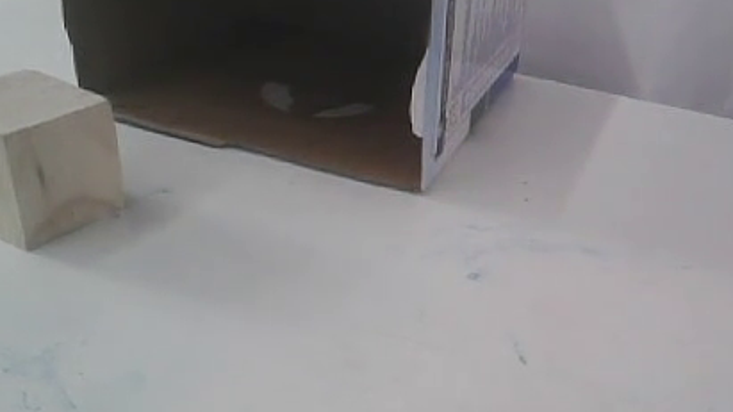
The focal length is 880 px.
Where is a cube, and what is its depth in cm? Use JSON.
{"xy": [24, 156], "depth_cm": 42.2}
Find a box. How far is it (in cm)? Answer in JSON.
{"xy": [480, 18], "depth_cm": 56.4}
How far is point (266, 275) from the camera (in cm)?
45.2
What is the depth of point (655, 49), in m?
0.753
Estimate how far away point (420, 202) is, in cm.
53.4
